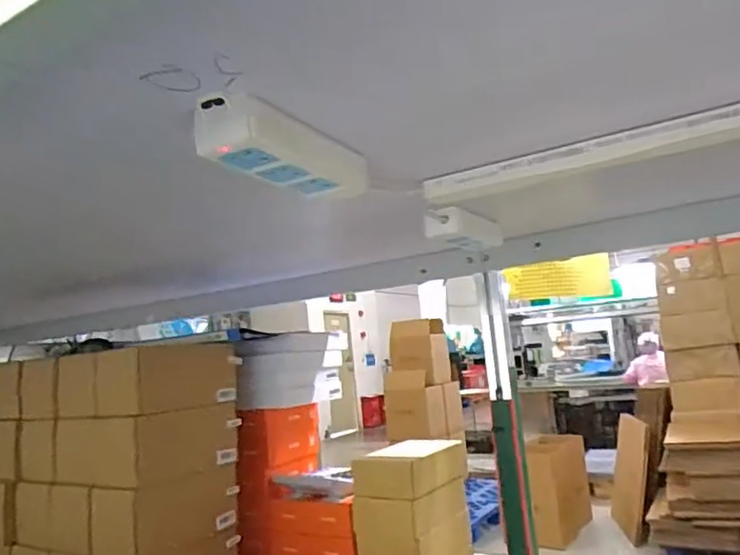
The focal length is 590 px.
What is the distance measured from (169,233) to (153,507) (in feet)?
1.777

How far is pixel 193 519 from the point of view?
933 millimetres

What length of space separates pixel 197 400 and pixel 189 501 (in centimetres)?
15.7

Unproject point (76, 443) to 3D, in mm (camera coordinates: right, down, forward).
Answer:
(-474, 269, 950)

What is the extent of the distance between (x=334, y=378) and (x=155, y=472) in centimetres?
42.2

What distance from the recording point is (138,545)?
0.841m

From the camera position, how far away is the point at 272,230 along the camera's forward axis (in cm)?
135.8

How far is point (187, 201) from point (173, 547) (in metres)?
0.640

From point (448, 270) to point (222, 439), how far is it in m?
0.491

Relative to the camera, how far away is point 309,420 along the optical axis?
50.12 inches

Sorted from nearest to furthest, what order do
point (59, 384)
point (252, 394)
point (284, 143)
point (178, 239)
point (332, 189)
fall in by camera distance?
point (284, 143) < point (332, 189) < point (59, 384) < point (252, 394) < point (178, 239)

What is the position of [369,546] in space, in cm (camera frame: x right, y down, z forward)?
(-0.1, 44.8, 98.1)

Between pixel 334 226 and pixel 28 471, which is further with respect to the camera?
pixel 334 226

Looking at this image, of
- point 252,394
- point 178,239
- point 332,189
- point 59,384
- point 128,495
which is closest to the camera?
point 332,189

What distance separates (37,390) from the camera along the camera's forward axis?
3.302ft

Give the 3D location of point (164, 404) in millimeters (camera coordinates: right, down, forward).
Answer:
(-314, 194, 901)

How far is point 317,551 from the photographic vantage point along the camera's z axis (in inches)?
41.00

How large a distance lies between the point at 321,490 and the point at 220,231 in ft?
1.903

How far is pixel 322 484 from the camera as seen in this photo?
1.038 metres

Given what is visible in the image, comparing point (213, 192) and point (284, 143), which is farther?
point (213, 192)

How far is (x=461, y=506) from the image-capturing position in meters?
1.059

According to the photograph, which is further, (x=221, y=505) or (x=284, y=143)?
(x=221, y=505)

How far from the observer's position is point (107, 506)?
0.891 m
